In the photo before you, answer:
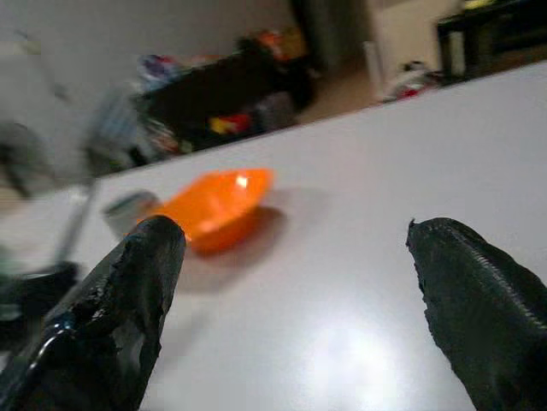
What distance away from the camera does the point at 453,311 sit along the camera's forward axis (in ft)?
0.269

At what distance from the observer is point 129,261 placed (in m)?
0.071

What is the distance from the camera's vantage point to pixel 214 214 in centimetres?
50.3

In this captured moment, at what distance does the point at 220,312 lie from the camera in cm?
34.7

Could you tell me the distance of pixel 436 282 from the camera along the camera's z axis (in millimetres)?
89

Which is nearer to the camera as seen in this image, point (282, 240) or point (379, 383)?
point (379, 383)

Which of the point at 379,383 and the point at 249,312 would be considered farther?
the point at 249,312

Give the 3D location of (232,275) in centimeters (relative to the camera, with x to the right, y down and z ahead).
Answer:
(-4.5, 8.1, 39.3)

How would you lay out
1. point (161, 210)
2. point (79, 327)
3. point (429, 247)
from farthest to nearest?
point (161, 210) > point (429, 247) > point (79, 327)

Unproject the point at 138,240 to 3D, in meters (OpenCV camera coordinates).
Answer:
(-0.031, 0.008, 0.079)

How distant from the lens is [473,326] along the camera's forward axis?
7.4cm

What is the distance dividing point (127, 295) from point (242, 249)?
36.6 centimetres

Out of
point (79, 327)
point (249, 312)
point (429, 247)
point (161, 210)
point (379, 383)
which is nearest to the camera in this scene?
point (79, 327)

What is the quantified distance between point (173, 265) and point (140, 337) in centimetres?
2.7

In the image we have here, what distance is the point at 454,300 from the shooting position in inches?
3.18

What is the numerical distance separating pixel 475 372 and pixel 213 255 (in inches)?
15.16

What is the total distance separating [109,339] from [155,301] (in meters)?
0.017

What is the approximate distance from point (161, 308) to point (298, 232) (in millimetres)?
346

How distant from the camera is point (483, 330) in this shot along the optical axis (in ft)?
0.232

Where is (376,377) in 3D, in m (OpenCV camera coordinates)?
(0.070, 0.117, 0.234)

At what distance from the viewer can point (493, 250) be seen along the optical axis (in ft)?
0.243

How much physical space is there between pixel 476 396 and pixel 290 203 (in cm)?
41.8

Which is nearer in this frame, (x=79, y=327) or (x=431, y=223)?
(x=79, y=327)
